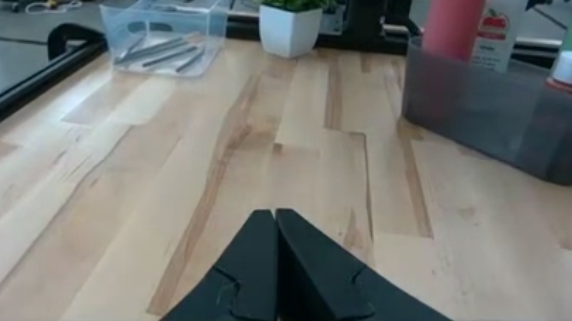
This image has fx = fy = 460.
the dark grey holder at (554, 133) lateral side relative to the gripper ... Right
the dark grey holder forward distance from tips along the gripper's pointing direction ... 0.27 m
